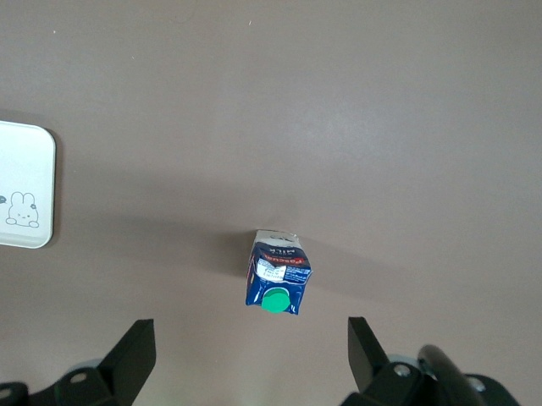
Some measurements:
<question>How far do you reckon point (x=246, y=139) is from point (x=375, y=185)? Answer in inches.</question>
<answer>9.5</answer>
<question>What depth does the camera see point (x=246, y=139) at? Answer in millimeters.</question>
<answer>567</answer>
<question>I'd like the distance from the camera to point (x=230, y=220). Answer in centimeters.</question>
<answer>58.9</answer>
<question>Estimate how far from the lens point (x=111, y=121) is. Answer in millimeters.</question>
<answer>564</answer>
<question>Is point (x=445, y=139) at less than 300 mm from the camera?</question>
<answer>no</answer>
